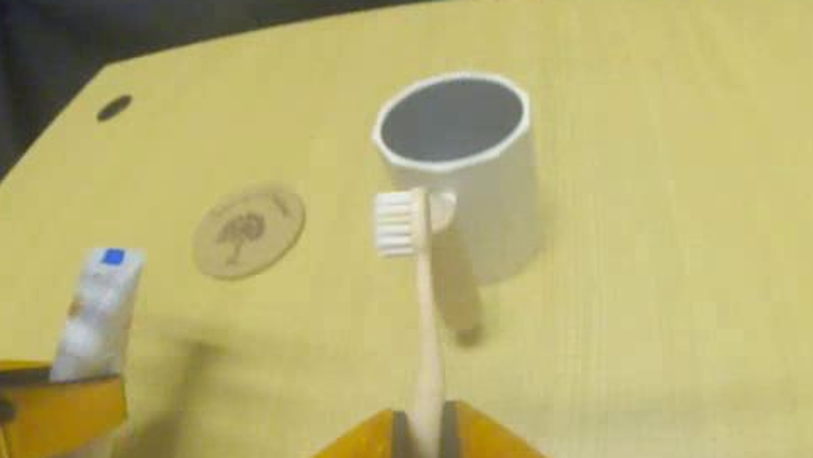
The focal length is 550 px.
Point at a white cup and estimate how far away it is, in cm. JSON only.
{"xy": [453, 126], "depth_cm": 31.5}
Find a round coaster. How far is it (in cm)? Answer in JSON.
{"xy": [249, 228], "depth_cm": 38.4}
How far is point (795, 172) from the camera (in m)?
0.305
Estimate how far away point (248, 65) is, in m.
0.623
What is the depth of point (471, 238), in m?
0.275
